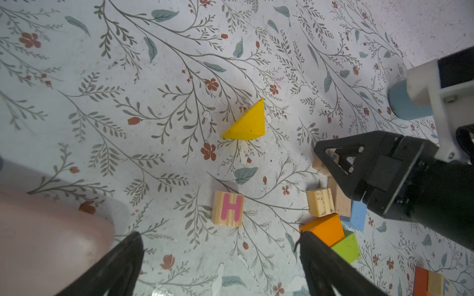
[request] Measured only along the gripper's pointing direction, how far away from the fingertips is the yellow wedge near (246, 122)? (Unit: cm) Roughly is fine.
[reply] 10 cm
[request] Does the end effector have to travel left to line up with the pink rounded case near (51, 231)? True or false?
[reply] true
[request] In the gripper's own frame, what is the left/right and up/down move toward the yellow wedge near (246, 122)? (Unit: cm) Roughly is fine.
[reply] 3 cm right, 3 cm up
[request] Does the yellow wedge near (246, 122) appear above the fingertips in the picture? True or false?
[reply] true
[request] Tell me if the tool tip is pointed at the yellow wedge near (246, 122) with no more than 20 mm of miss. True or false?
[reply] false
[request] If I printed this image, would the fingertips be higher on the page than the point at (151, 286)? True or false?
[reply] true
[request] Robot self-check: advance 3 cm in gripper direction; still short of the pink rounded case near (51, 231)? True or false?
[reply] false
